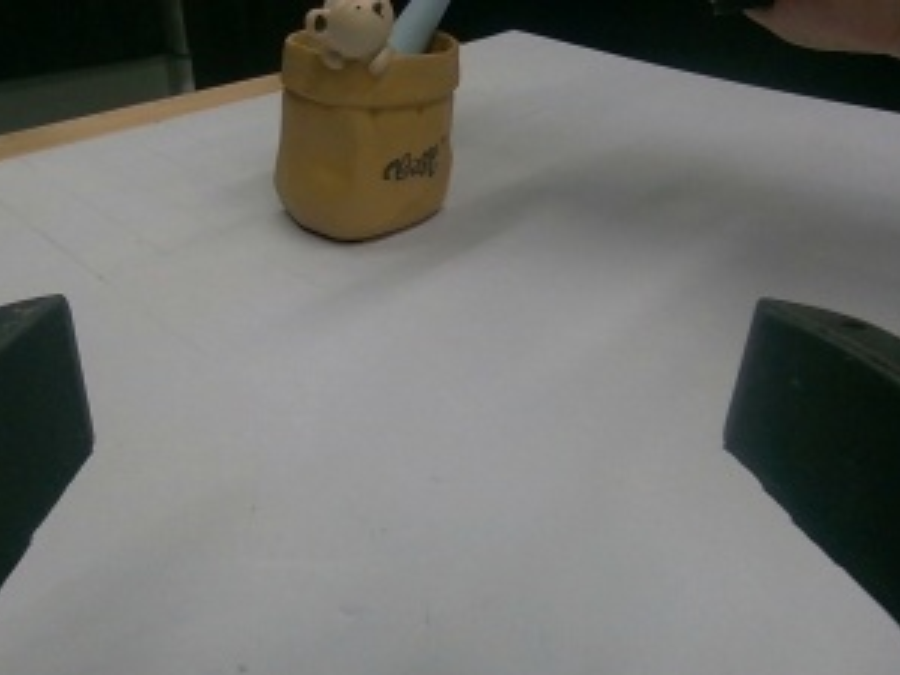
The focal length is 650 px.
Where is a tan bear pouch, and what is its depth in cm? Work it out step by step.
Location: (364, 145)
Endpoints: (280, 136), (448, 136)
Span in the image = 448 - 280 = 168 px
Physical span ≈ 7.4 cm
Depth = focal length · physical span / span in the image = 650 · 7.4 / 168 = 28.6 cm
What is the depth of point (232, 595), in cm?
15.5
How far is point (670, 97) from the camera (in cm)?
49.2
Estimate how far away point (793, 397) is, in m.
0.078
